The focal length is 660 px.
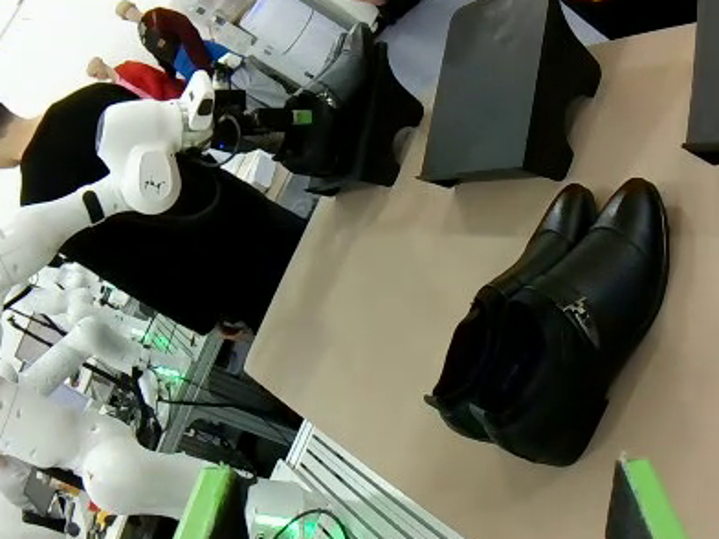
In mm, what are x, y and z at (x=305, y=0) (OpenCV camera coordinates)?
(-401, -1901, 4450)

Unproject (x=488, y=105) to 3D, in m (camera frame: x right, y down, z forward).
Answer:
(0.150, -0.194, 0.758)

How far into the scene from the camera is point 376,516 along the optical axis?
0.95m

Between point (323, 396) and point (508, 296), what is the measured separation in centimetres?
48.2

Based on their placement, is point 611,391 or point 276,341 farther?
point 276,341

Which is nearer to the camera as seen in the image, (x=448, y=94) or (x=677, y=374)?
(x=677, y=374)

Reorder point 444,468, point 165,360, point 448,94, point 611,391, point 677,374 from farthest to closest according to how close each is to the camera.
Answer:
point 165,360
point 448,94
point 444,468
point 611,391
point 677,374

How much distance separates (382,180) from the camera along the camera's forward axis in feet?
3.54

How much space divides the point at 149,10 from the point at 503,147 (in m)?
4.75

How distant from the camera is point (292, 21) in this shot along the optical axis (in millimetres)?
4406

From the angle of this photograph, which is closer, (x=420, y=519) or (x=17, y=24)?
(x=420, y=519)

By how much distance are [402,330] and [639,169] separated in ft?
1.22

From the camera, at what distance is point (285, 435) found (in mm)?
2268

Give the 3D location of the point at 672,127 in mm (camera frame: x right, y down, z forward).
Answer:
(306, -144, 597)

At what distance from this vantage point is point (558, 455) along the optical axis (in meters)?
0.52

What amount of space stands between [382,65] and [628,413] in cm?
75.5

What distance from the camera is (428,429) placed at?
0.71 meters

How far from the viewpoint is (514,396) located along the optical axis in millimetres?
506

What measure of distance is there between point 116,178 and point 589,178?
0.68 metres

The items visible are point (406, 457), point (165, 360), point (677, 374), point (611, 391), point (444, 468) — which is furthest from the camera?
point (165, 360)

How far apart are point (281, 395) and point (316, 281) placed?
0.692 ft

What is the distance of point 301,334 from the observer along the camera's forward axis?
3.659 feet

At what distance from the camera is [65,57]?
15.772 feet
